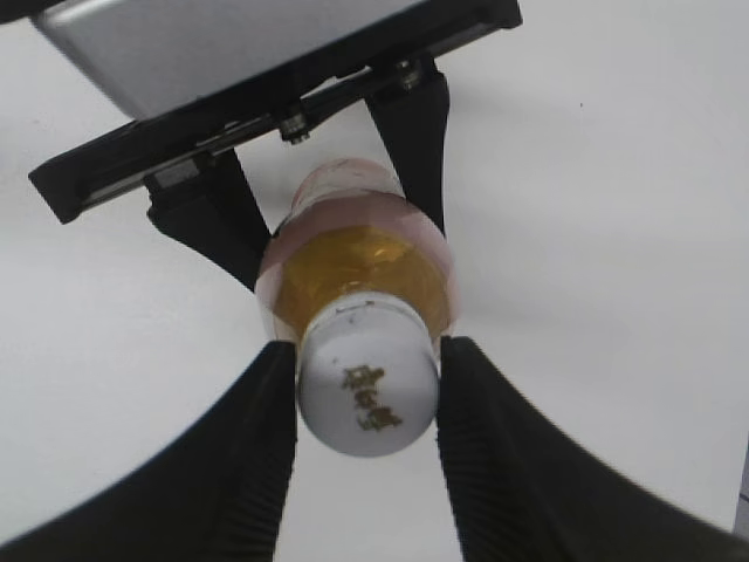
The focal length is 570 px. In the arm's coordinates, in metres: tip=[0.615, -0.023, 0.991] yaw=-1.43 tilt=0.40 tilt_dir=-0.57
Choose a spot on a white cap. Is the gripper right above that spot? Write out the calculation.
White cap: at (369, 390)
Spot straight below the gripper: (371, 380)
Offset right in the image ~ -0.003 m
Offset up in the image ~ 0.000 m
Image right, in the arm's axes = (cos(yaw), sin(yaw)) = (cos(-1.43), sin(-1.43)) = (0.140, -0.990)
Image up, in the arm's axes = (-sin(yaw), cos(yaw)) = (0.990, 0.140)
Move = offset right * image right + offset up * image up = -0.003 * (0.140, -0.990) + 0.000 * (0.990, 0.140) = (0.000, 0.003) m
New position = tip + move = (0.615, -0.023) + (0.000, 0.003) = (0.615, -0.020) m
Distance to move = sqrt(0.000**2 + 0.003**2) = 0.003 m
Lined up (within 0.02 m)? 0.003 < 0.02, so yes
